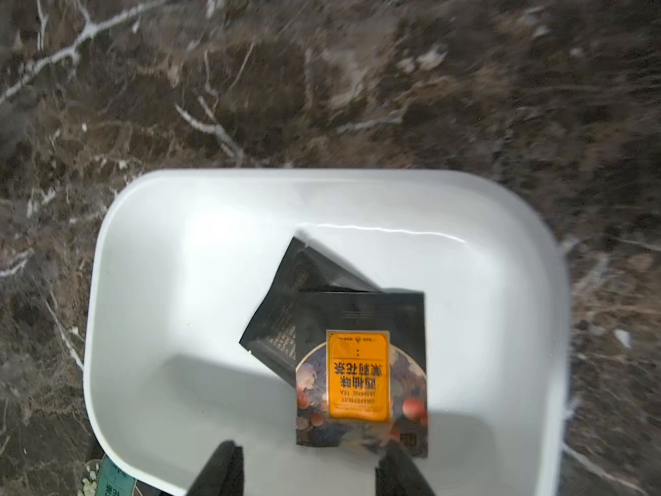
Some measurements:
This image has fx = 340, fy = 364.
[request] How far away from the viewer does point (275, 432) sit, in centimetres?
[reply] ~21.4 centimetres
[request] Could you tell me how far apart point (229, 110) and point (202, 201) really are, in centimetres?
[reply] ~8.2 centimetres
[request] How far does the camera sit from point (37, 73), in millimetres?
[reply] ~320 millimetres
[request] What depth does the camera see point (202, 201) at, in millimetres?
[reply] ~210 millimetres
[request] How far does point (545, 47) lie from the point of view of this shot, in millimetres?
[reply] ~200 millimetres
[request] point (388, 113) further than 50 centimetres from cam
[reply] no
